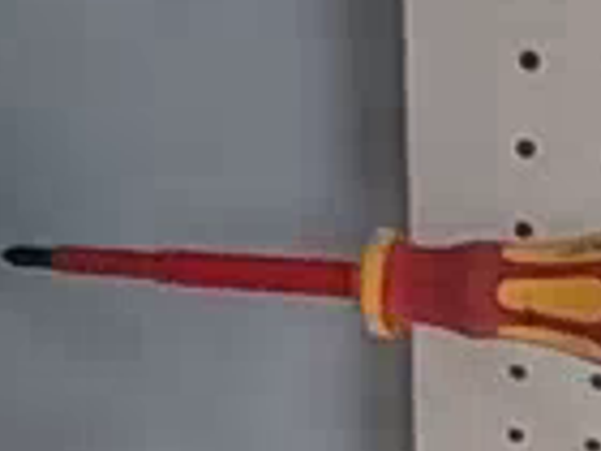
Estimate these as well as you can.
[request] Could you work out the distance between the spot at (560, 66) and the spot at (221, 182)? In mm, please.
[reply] Somewhere around 151 mm.
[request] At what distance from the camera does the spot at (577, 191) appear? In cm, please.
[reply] About 29.1 cm from the camera.
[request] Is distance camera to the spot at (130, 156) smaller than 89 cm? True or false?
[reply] true
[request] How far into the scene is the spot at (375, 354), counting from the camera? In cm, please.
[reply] 38.8 cm or so.
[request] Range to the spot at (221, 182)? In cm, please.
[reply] I'd estimate 37.5 cm.
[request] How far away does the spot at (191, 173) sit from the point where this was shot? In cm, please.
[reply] The depth is 37.7 cm.
